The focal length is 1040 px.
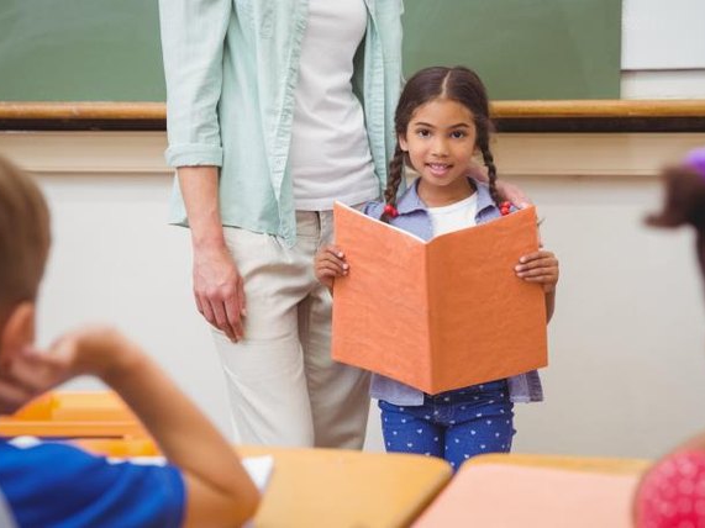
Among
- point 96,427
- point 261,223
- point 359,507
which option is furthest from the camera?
point 261,223

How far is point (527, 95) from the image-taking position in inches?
99.3

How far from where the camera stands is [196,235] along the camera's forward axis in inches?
77.7

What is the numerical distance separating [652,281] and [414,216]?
0.87m

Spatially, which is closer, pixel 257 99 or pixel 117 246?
pixel 257 99

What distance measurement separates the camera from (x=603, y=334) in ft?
8.77

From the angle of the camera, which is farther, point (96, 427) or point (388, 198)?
point (388, 198)

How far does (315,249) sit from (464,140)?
365mm

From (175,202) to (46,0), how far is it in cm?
96

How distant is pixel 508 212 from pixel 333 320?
40 cm

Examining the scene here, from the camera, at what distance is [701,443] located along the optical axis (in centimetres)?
101

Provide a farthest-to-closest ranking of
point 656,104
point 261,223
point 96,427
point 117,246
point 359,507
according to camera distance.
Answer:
point 117,246, point 656,104, point 261,223, point 96,427, point 359,507

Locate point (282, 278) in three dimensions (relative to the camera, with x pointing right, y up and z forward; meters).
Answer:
(-0.14, -0.03, 2.04)

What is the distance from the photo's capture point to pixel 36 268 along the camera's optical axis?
3.12 feet

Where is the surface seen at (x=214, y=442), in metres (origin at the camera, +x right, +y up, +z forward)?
(-0.14, -0.18, 1.06)

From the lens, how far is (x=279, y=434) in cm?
205

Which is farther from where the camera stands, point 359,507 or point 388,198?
point 388,198

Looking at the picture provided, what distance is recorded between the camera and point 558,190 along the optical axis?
102 inches

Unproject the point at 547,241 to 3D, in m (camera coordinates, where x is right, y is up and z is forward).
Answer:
(0.49, 0.06, 2.63)

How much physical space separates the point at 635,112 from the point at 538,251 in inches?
28.3

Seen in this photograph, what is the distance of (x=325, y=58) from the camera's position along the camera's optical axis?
2021mm

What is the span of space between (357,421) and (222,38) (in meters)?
0.84

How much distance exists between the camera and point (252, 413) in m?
2.08
